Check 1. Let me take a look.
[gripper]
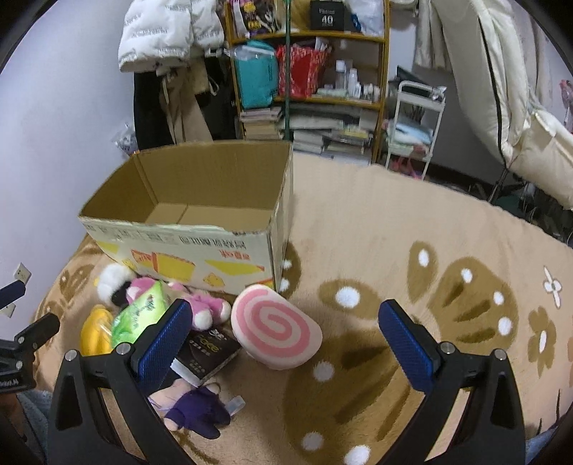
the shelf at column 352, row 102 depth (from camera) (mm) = 807
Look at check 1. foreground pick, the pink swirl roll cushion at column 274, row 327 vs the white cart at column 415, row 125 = pink swirl roll cushion
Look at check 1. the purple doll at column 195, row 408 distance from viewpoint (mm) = 138
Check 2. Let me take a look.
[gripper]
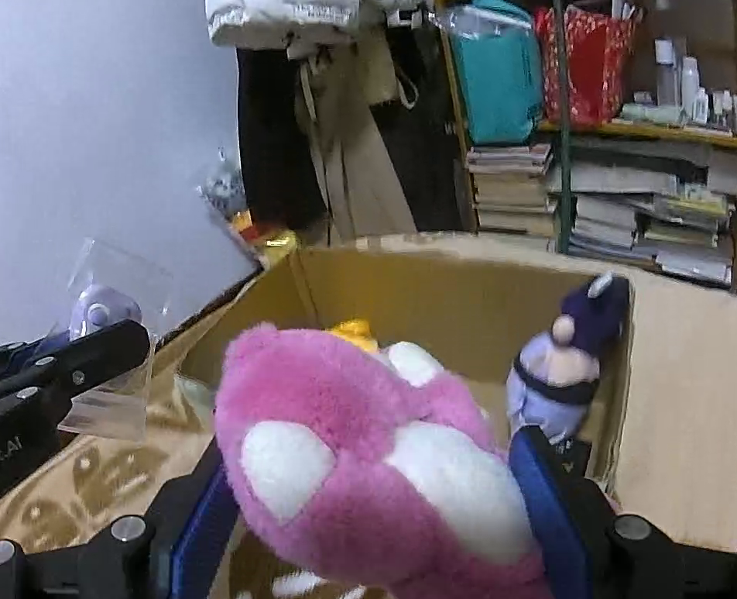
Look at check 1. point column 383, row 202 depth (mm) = 338
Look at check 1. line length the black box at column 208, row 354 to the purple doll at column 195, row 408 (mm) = 55
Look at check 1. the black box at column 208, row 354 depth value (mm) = 164
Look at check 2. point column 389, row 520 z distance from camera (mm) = 81
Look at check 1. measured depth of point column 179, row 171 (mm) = 284
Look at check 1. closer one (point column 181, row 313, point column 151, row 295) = point column 181, row 313
